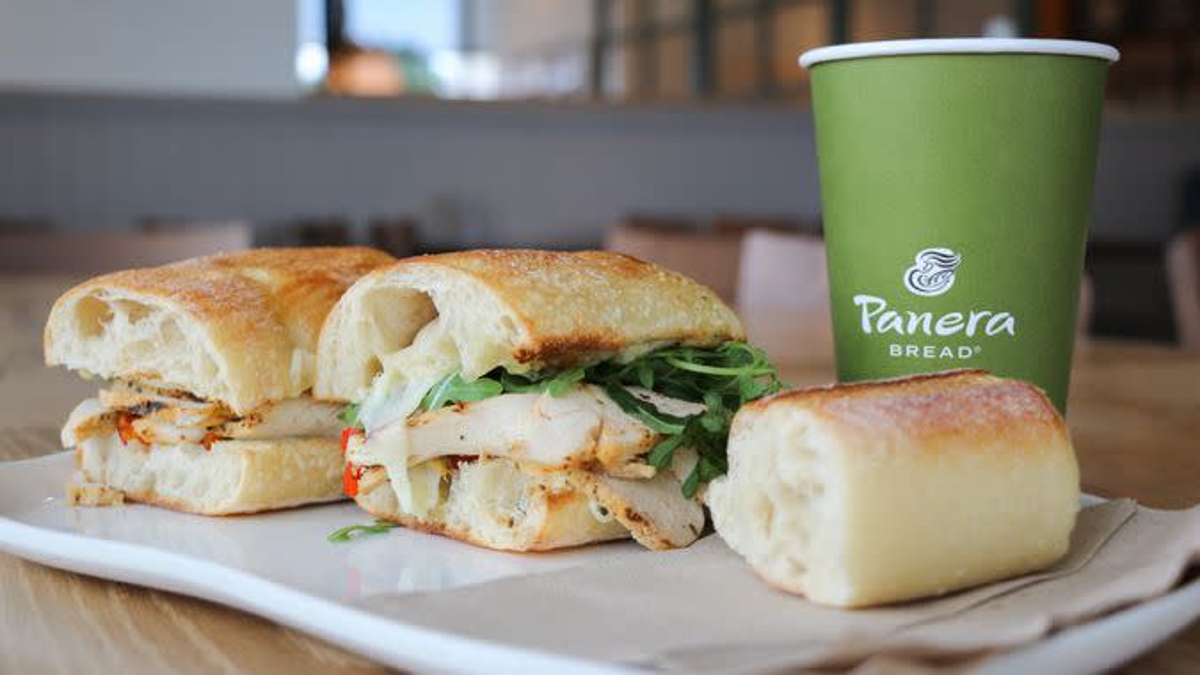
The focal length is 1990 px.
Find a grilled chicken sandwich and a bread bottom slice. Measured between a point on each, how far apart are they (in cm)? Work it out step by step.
Grilled chicken sandwich: pixel (536, 397), depth ~ 51.6 cm
Bread bottom slice: pixel (498, 508), depth ~ 51.3 cm
Gap across the image ~ 3.0 cm
Depth gap = 51.6 - 51.3 = 0.3 cm
Straight-line distance = sqrt(gap across the image**2 + depth gap**2) = sqrt(3.0**2 + 0.3**2) = 3.0 cm
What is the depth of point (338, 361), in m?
0.55
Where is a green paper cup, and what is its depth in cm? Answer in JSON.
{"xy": [957, 203], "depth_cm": 51.7}
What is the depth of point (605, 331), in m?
0.52
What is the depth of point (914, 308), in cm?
52.1
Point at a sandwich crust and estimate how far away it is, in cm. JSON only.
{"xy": [514, 311], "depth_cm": 49.7}
